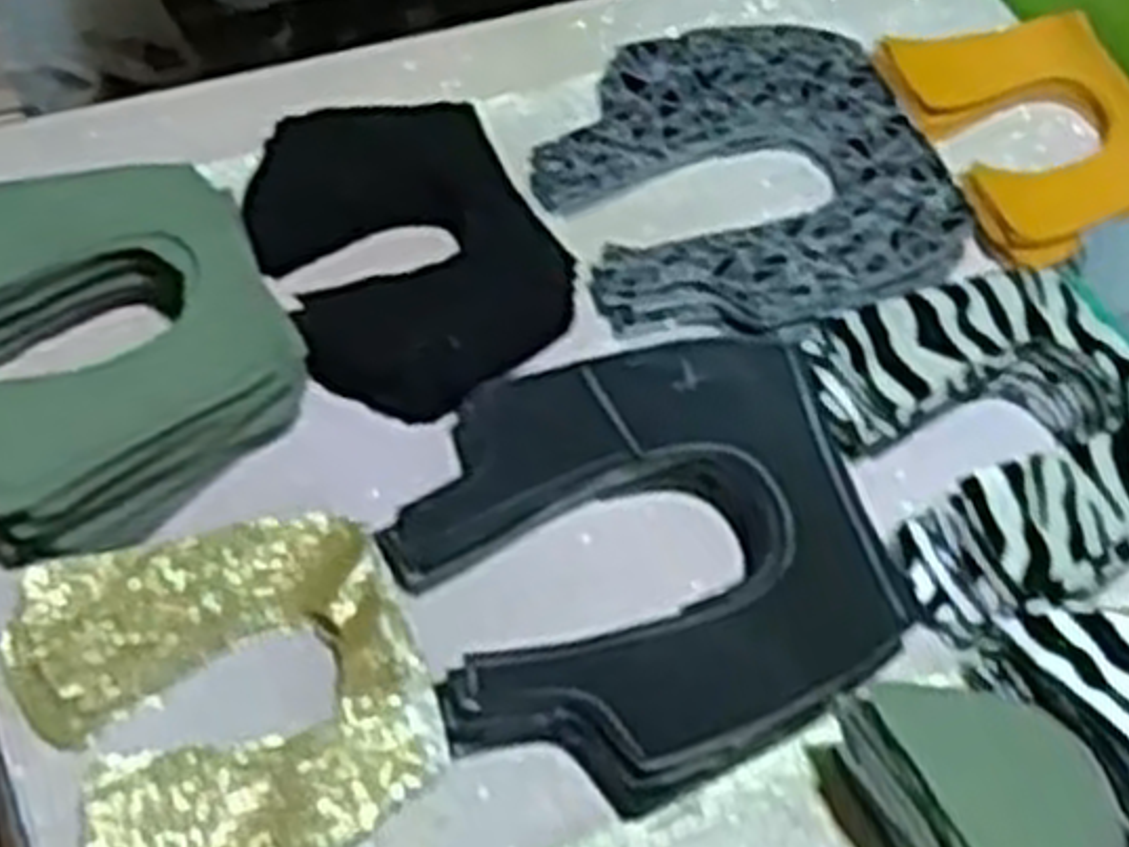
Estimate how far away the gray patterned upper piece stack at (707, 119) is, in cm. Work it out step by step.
Edges: (529, 188), (957, 188)
True span ~ 21.6 cm
Span in the image = 957 - 529 = 428 px
Focal length ~ 1640 px
Distance = focal length * true span / span in the image = 1640 * 21.6 / 428 = 82.8 cm
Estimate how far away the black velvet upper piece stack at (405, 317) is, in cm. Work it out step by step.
Edges: (285, 119), (469, 396)
True span ~ 15.6 cm
Span in the image = sqrt((469 - 285)**2 + (396 - 119)**2) = 333 px
Distance = focal length * true span / span in the image = 1640 * 15.6 / 333 = 76.8 cm
